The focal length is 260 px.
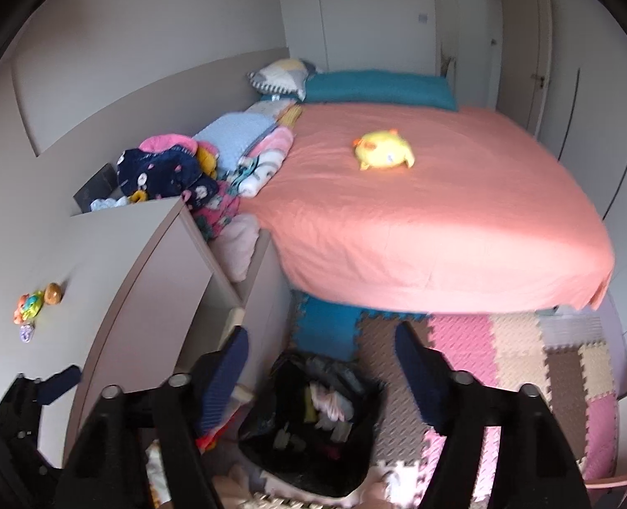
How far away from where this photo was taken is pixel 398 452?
60.4 cm

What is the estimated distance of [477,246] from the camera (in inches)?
25.89

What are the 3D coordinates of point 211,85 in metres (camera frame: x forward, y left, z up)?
(1.042, 0.541, 0.893)

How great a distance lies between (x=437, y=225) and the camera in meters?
0.670

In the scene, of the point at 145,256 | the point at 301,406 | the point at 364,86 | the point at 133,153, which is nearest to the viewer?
the point at 145,256

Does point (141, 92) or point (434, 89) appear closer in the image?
point (141, 92)

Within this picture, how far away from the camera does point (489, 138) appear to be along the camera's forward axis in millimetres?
1036

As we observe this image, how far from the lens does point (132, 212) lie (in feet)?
1.205

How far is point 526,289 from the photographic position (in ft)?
2.315

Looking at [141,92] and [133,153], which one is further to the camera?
[141,92]

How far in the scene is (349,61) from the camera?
6.845ft

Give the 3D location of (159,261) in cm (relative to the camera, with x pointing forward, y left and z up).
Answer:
(32.6, 22.7, -0.9)

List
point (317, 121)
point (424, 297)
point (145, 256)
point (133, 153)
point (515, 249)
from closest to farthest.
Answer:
1. point (145, 256)
2. point (133, 153)
3. point (515, 249)
4. point (424, 297)
5. point (317, 121)

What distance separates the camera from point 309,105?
152.9 centimetres

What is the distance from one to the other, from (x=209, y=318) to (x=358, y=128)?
1087 mm

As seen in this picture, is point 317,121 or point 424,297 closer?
point 424,297

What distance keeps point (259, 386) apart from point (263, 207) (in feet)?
1.801

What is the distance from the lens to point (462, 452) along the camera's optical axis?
0.045m

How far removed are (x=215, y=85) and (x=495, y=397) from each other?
60.21 inches

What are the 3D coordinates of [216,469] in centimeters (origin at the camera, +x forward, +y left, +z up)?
(62.6, 36.4, -77.2)

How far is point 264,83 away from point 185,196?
4.249 ft

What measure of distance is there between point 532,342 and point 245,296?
1.155m

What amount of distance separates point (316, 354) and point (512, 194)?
87.8cm
